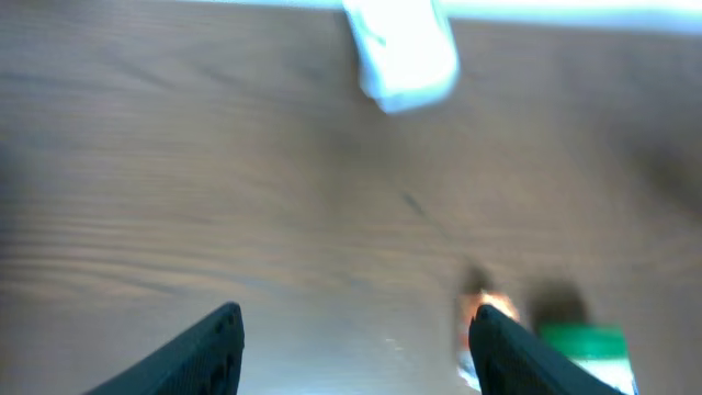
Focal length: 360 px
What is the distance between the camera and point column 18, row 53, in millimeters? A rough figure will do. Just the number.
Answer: 369
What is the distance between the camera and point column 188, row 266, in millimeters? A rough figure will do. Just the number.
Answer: 330
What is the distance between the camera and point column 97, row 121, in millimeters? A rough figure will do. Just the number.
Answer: 358
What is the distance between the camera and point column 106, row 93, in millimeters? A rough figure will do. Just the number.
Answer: 367
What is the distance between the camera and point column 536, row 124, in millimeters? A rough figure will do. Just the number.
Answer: 414
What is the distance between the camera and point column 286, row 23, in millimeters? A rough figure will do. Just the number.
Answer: 414
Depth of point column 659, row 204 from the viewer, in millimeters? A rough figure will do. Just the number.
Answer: 403
